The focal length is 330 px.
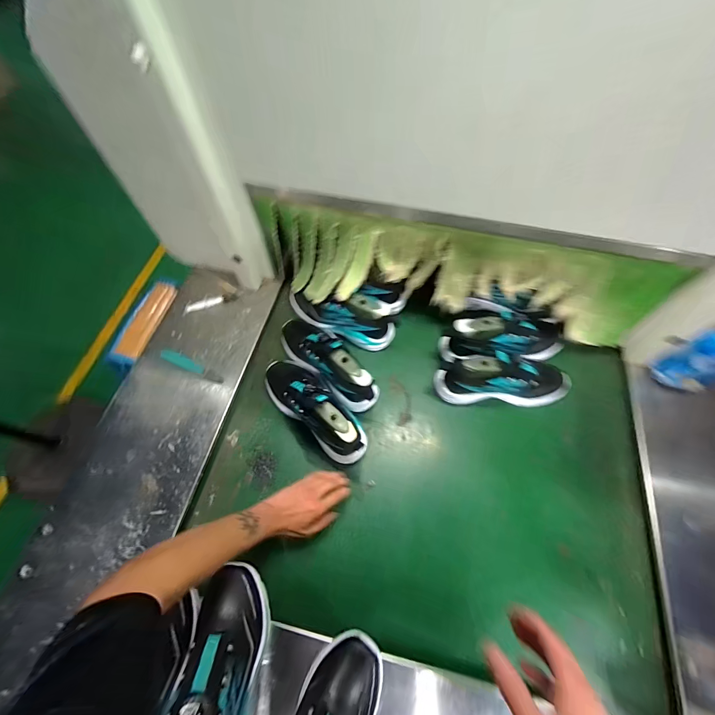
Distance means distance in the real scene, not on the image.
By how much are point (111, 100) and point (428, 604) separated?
3.408 feet

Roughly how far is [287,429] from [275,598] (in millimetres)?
282

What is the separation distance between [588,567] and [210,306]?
908 mm

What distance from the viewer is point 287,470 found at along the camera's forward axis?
2.082 ft

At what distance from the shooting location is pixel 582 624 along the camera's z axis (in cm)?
52.7

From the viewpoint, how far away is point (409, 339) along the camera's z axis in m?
0.74

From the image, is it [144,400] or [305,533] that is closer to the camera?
[305,533]

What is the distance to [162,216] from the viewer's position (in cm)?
80.7

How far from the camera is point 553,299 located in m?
0.63

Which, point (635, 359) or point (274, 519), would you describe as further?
point (635, 359)

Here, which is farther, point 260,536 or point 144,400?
point 144,400

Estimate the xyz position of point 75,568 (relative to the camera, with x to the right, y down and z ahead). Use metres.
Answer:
(-0.444, 0.333, 0.515)

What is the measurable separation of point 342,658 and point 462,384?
45.9cm

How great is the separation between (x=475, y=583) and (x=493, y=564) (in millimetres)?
45

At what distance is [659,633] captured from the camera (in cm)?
50.7

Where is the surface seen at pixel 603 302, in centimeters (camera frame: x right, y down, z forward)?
(47.7, -10.7, 63.3)

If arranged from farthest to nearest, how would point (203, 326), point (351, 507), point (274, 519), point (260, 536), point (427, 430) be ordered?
point (203, 326) > point (427, 430) > point (351, 507) > point (274, 519) > point (260, 536)

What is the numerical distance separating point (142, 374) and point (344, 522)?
1.681 ft

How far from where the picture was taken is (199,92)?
1.535ft

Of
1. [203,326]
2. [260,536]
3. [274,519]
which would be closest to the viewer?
[260,536]

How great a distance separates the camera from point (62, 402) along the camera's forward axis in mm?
1388

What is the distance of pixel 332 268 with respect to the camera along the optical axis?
0.70 m

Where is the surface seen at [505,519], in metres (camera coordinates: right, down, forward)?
(0.270, 0.294, 0.595)
